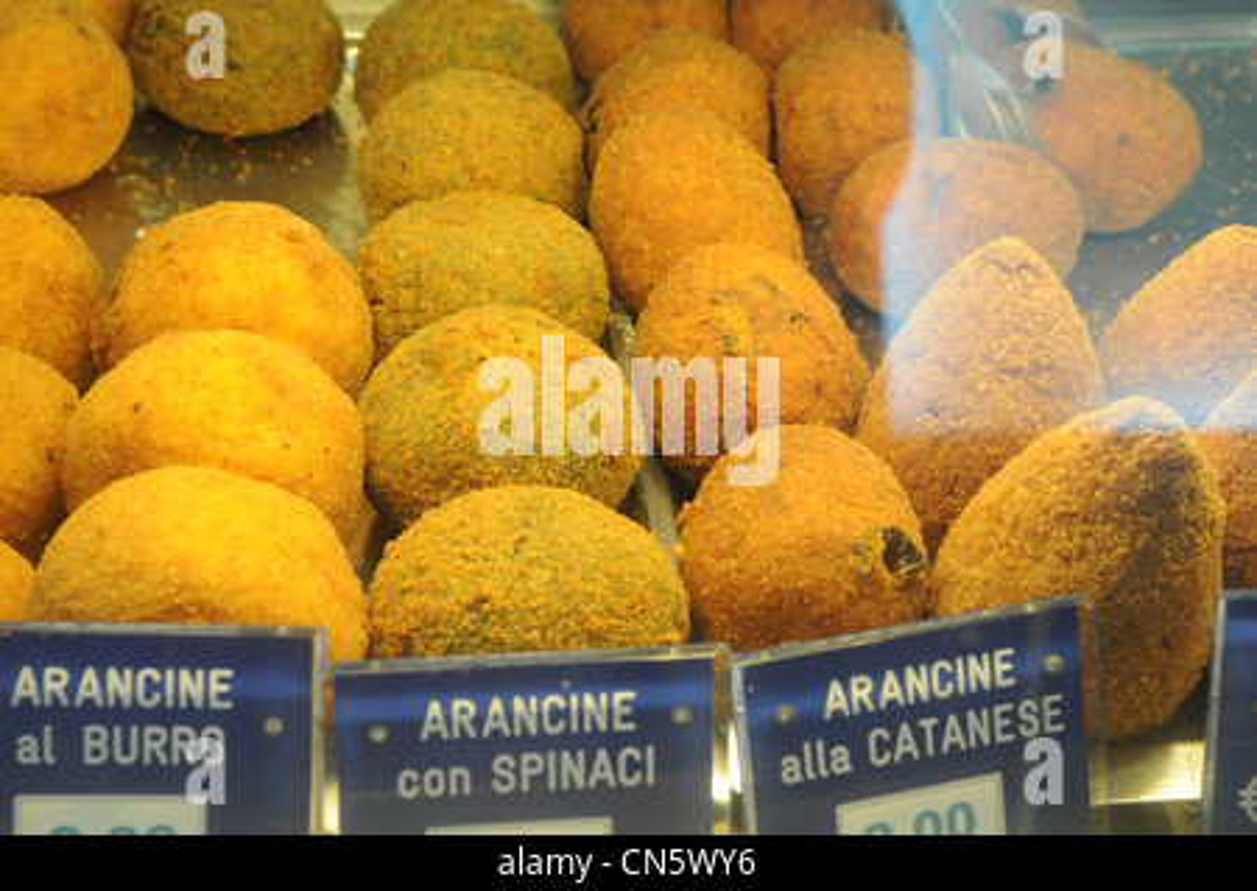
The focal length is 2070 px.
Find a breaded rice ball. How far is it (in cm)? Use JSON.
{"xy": [202, 560], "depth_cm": 52.3}
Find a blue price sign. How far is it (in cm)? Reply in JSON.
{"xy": [532, 744], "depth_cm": 48.1}
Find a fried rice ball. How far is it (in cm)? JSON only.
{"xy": [1104, 548], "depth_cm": 53.6}
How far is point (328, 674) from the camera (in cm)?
47.7
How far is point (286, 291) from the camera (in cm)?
65.3
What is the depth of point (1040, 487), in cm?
55.6
